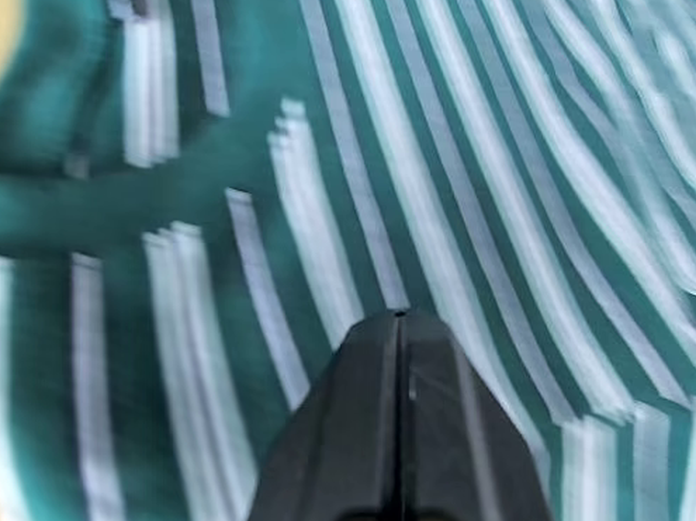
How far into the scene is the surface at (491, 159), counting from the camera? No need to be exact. 6 inches
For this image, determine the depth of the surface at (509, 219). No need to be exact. 6 inches
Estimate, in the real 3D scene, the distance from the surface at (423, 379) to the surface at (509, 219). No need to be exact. 4 inches
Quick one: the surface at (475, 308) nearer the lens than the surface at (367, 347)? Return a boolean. false
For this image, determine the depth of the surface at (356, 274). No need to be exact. 5 inches
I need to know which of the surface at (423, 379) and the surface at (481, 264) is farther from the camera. the surface at (481, 264)
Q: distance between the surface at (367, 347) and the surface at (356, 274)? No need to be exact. 2 inches
